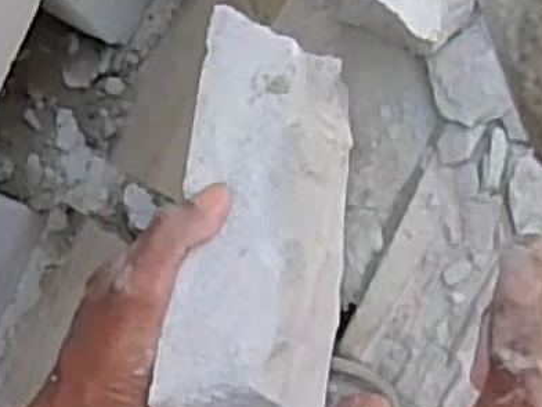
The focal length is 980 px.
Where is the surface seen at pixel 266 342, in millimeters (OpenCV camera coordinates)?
(-2, 62, 437)

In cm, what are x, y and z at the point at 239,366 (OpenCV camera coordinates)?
(-1.4, 7.2, 43.5)

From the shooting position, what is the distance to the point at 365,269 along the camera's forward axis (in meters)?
0.604

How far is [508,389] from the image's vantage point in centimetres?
28.6

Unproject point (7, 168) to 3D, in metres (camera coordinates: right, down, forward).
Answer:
(-0.180, -0.024, 0.659)

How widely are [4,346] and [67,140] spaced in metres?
0.172

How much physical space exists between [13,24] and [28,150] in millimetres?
170

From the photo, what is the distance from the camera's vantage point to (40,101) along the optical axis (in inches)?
26.87

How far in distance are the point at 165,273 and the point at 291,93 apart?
113 millimetres

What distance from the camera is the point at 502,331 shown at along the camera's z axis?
0.921 feet

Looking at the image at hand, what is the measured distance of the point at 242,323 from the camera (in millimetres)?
443

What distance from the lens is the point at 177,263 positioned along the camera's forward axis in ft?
1.525

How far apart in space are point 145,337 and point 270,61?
6.14 inches

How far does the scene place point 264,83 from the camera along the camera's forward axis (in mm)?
500

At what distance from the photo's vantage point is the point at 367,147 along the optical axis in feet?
2.005

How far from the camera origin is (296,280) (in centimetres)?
47.0

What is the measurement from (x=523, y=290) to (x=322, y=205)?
24.5 centimetres
